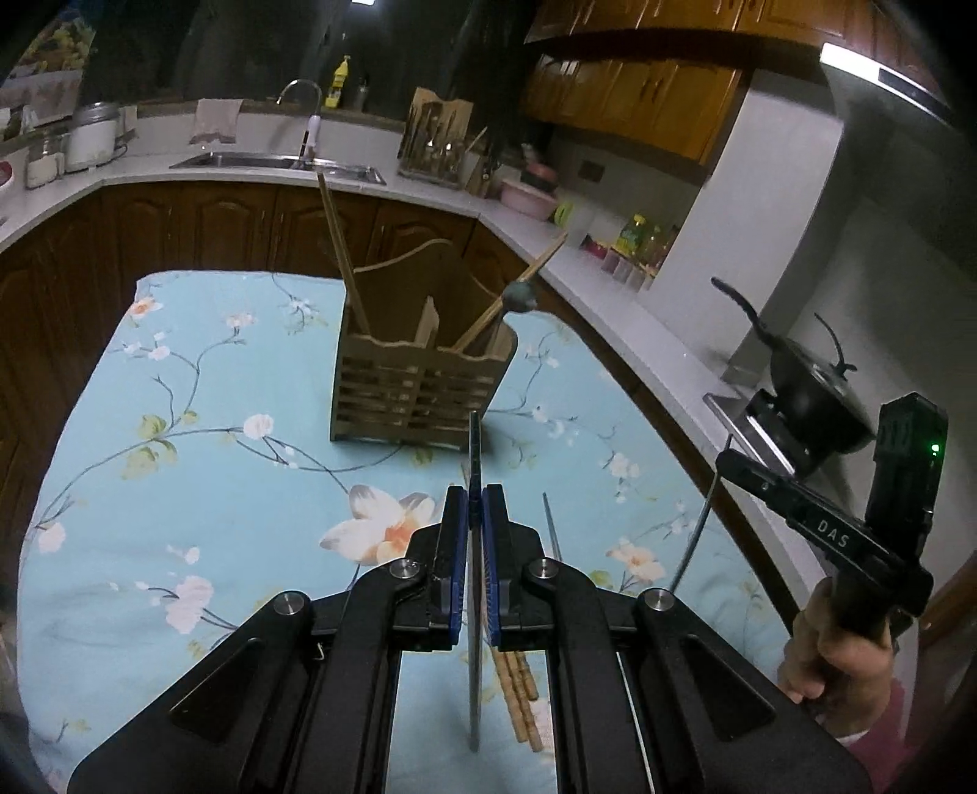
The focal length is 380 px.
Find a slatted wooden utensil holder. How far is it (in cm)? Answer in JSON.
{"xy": [402, 384], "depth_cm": 31.4}
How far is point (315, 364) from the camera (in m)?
0.408
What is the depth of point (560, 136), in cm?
165.5
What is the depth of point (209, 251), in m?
0.995
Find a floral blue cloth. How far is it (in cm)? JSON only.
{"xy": [198, 491], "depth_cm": 23.9}
